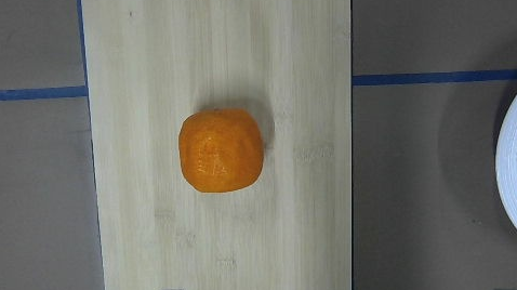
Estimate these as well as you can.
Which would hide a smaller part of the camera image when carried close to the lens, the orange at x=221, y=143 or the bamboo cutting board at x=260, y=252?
the orange
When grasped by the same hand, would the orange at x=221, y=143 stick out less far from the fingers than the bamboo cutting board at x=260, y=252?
yes
